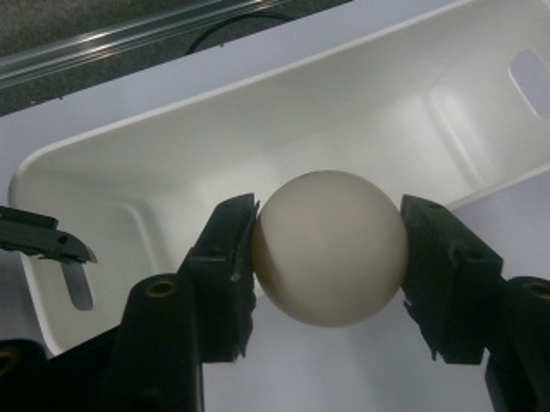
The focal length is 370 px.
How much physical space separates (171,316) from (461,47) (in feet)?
0.81

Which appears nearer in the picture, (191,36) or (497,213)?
(497,213)

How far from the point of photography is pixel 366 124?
0.892 ft

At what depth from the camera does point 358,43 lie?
185mm

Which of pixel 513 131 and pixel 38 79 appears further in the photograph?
pixel 38 79

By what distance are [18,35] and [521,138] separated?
1.43 meters

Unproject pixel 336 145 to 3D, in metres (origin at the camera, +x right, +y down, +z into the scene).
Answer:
(0.044, -0.044, 0.268)

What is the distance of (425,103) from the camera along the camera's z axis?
27.5 cm

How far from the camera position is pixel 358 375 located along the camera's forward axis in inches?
9.08

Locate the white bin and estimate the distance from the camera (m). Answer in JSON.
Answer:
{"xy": [406, 110], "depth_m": 0.274}

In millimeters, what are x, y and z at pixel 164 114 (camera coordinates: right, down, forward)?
(-51, -43, 175)

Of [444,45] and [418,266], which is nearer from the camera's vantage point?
[418,266]

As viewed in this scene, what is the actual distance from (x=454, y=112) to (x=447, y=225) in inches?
8.73

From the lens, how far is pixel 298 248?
8.7 cm

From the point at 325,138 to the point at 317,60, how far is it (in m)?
0.09

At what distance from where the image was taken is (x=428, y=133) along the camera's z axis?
27.0cm

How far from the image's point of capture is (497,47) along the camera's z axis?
220 millimetres

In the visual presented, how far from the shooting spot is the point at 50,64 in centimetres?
113.4
